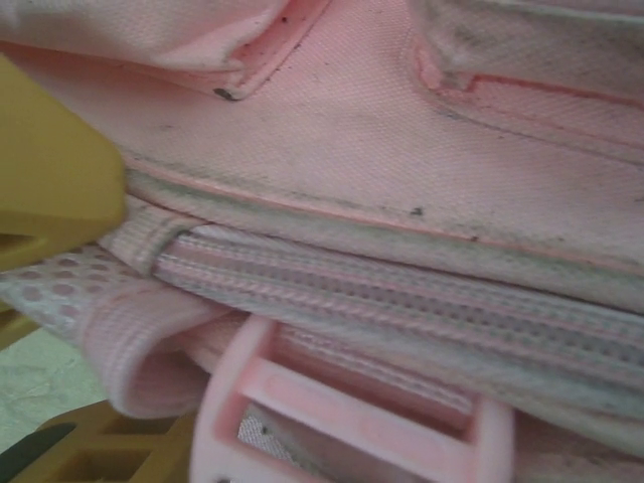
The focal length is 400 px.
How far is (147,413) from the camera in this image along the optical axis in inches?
2.26

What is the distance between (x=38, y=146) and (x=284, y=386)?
4.4 cm

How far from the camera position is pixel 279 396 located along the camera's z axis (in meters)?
0.053

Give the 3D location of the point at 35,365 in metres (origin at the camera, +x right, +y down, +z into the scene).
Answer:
(-0.120, 0.054, 0.166)

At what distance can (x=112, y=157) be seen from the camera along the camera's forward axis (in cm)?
6.1

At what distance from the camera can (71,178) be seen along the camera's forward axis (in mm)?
51

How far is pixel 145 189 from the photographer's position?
67mm

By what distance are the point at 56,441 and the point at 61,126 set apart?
4.7cm

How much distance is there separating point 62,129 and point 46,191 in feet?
0.038

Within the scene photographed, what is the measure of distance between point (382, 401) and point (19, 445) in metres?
0.054

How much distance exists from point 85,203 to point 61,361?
0.477 feet

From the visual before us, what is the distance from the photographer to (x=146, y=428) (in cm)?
7.2

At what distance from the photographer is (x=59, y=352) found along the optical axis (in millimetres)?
165

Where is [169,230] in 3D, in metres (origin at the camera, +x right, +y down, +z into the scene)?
(-0.023, -0.001, 0.062)

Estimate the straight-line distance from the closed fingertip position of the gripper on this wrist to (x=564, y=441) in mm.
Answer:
52

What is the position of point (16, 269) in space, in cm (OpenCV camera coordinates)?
(-4.0, 0.4, 5.2)

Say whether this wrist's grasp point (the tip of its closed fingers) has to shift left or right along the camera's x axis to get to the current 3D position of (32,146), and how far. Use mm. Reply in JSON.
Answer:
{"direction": "left", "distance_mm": 35}

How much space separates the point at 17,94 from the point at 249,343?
0.043m

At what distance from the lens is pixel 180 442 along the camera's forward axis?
6.0 centimetres

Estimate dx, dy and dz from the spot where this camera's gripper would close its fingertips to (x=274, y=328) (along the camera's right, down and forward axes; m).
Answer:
(-0.008, -0.020, -0.034)

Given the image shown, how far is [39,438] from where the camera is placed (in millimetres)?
60
